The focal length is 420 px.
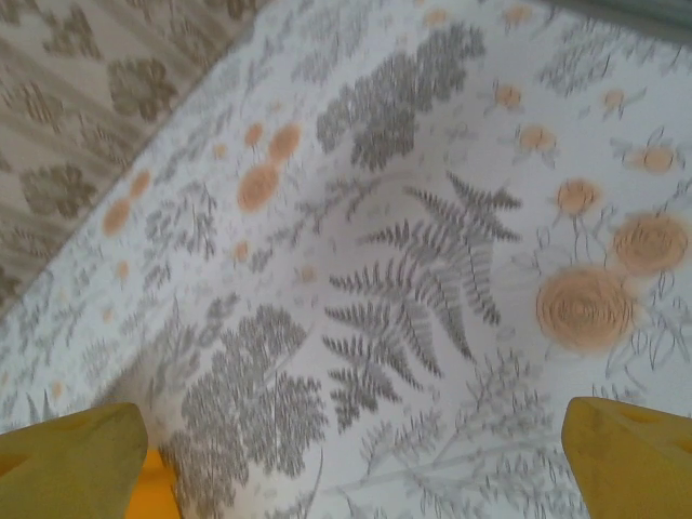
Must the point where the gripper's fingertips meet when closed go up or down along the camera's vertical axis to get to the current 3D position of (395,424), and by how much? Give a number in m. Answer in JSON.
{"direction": "down", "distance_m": 0.050}

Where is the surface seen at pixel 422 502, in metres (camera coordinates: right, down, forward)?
(0.035, 0.116, 0.199)

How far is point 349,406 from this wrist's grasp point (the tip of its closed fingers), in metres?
0.147

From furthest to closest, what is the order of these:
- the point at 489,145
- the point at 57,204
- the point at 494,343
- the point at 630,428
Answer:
1. the point at 57,204
2. the point at 489,145
3. the point at 494,343
4. the point at 630,428

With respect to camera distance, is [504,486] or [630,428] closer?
[630,428]

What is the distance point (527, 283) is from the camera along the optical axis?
0.210 metres

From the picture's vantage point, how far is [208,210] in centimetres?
35.0

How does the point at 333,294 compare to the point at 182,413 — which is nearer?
the point at 333,294

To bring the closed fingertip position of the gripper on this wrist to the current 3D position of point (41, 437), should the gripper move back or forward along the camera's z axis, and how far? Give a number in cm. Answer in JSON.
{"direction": "back", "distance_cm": 1.9}

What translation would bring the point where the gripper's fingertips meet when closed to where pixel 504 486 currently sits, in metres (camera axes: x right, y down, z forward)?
(0.068, 0.065, 0.092)

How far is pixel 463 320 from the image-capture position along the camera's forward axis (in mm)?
219

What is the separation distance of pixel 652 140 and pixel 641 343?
100mm

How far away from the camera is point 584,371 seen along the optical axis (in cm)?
18.6

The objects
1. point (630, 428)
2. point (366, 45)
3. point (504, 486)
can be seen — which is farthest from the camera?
point (366, 45)

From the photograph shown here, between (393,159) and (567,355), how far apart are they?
155mm

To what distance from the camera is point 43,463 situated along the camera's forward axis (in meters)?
0.066

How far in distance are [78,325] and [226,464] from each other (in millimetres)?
224

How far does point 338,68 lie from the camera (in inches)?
13.06

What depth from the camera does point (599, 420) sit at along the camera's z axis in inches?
3.20

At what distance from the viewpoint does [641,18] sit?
228 millimetres

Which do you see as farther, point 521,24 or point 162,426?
point 162,426

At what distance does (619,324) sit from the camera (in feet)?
0.607

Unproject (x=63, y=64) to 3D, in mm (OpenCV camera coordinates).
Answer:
(-260, -177, 379)

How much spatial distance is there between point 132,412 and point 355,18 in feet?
1.132

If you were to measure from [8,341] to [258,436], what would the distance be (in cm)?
35.2

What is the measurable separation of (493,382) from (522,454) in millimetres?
33

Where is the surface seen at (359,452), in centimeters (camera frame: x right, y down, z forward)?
(0.5, 10.2, 22.2)
